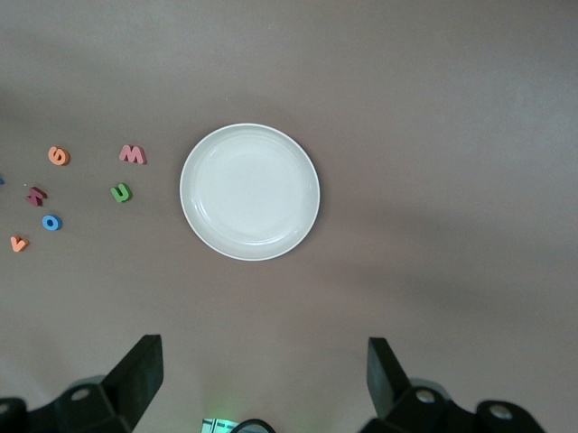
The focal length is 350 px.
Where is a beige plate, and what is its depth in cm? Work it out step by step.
Location: (248, 191)
Endpoints: (180, 192), (320, 192)
Span in pixels = 320 - 180 = 140 px
Physical span ~ 19.9 cm
Depth = focal length * physical span / span in pixels = 350 * 19.9 / 140 = 49.7 cm
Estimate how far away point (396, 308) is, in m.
0.561
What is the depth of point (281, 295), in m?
0.565
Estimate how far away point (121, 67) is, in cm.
47.4
